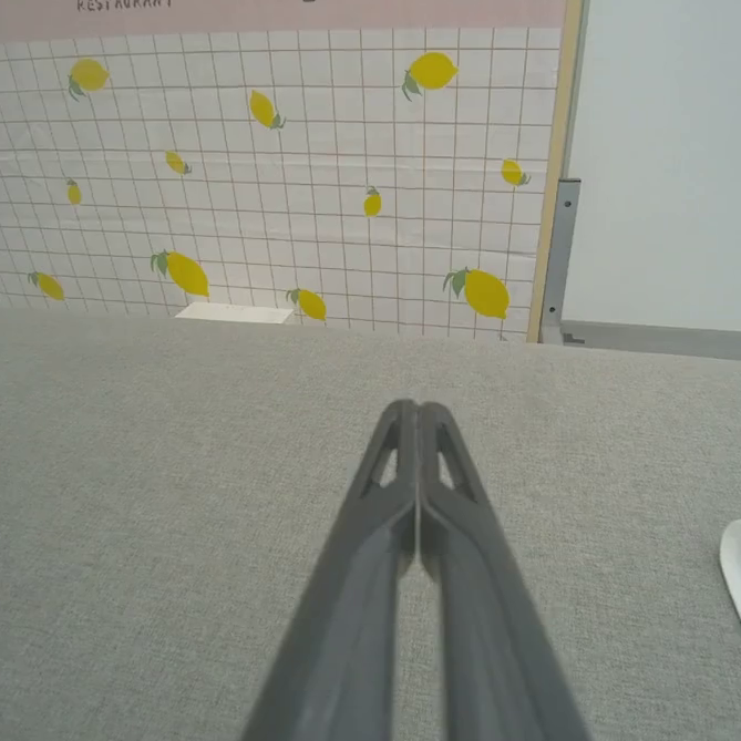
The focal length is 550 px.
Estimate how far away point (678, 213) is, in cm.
99.4
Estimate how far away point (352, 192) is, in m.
0.95
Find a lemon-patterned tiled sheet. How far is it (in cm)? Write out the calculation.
Position in the image: (296, 170)
Edges: (217, 32), (217, 300)
Size in the image = 300 - 32 = 268 px
Actual size ~ 47.4 cm
Distance from the camera = focal length * actual size / size in the image = 550 * 47.4 / 268 = 97.3 cm
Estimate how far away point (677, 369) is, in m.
0.45
